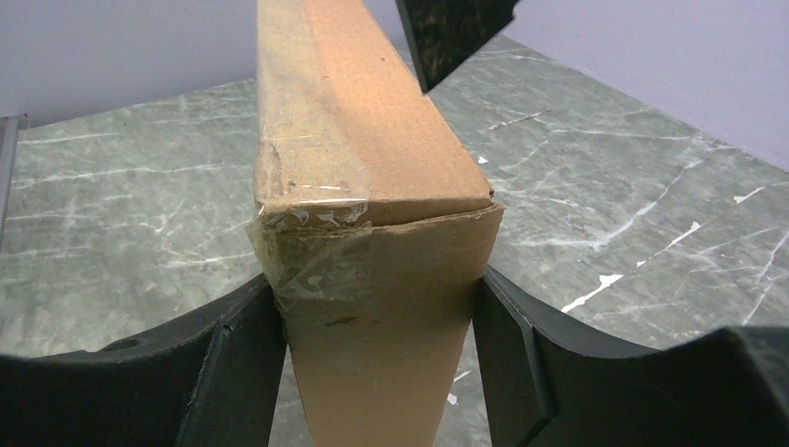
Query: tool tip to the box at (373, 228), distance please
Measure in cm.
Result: 5.4 centimeters
